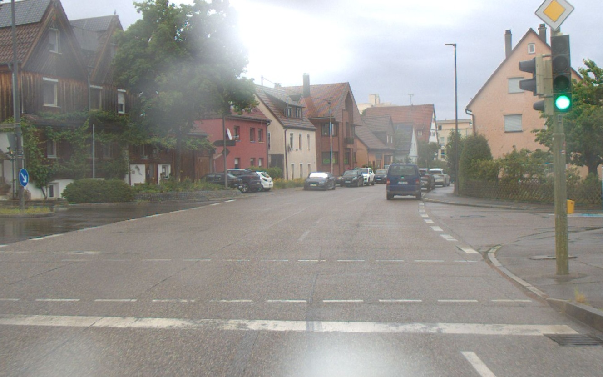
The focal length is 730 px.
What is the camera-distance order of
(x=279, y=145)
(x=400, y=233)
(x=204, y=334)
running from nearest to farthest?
(x=204, y=334)
(x=400, y=233)
(x=279, y=145)

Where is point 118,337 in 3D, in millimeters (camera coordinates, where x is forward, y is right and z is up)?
(6978, -1729, -1337)

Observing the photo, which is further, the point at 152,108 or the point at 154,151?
the point at 154,151

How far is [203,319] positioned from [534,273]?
583 centimetres

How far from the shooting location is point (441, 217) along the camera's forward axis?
1007 inches

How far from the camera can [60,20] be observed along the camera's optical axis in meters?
37.7

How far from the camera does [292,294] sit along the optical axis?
9.42 metres

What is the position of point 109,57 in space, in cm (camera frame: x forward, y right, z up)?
(4180, -1091, 713)

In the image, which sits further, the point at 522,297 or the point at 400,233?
the point at 400,233

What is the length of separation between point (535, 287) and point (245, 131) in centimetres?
5013

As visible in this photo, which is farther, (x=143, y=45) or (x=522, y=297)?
(x=143, y=45)

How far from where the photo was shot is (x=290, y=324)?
25.1 ft

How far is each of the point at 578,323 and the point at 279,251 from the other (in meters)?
7.72

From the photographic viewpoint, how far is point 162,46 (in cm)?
3774

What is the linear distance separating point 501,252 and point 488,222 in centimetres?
899

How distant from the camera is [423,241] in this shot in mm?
17103

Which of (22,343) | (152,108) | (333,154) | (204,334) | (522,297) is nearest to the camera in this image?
(22,343)

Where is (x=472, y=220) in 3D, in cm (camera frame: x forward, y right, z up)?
(2434, 570, -100)

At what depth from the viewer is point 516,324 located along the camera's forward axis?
7571mm

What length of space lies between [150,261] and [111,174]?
29.6 meters

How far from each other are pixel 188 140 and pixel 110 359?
43907mm

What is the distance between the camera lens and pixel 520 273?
37.3 feet

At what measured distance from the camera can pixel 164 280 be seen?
10605 millimetres
